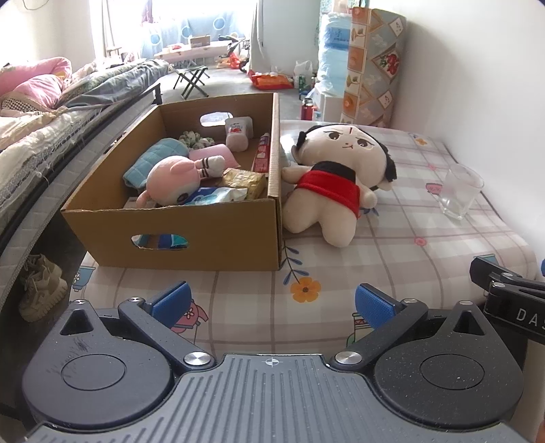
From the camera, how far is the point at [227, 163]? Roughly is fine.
44 cm

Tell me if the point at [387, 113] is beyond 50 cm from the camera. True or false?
true

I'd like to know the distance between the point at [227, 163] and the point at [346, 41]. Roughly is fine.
85 cm

